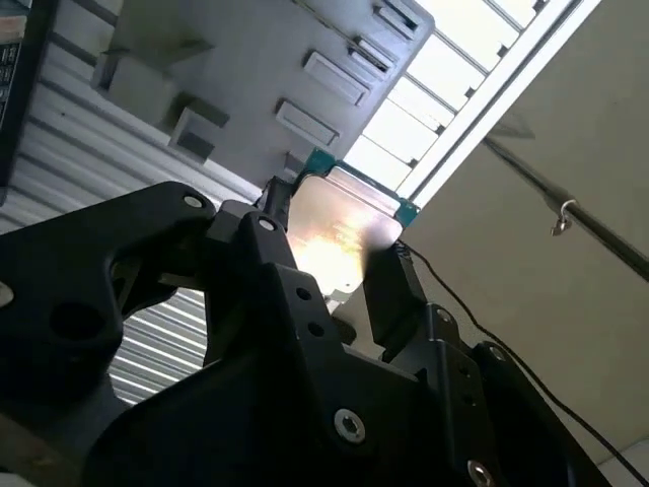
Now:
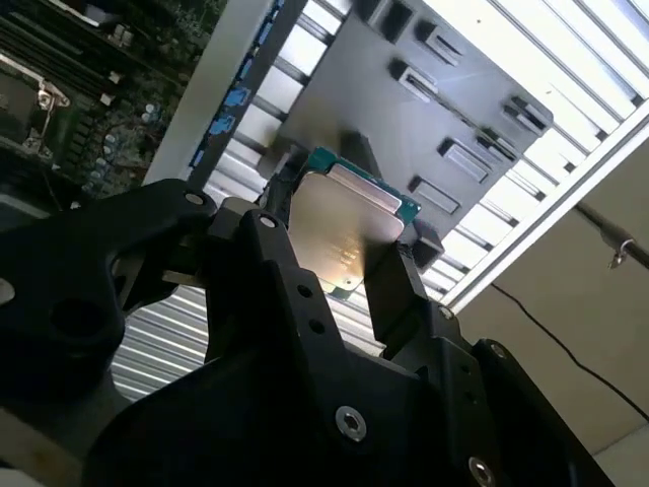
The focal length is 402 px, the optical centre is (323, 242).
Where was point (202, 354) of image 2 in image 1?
hidden
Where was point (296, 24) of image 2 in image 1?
out of view
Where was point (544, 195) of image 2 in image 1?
[443, 127]
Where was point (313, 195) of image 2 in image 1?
moved
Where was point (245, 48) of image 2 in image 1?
out of view
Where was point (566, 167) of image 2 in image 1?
[466, 94]
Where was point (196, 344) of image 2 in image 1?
hidden
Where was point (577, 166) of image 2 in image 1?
[477, 90]
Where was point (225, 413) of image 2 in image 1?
on the gripper
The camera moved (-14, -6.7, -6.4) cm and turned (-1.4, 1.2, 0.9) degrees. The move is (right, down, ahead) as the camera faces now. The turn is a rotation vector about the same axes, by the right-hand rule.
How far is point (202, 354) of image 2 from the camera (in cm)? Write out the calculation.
In image 1: hidden, so can't triangulate
Depth by eye: about 55.4 cm
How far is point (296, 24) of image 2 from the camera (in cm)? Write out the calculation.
In image 1: out of view, so can't triangulate
Depth by eye: about 33.8 cm
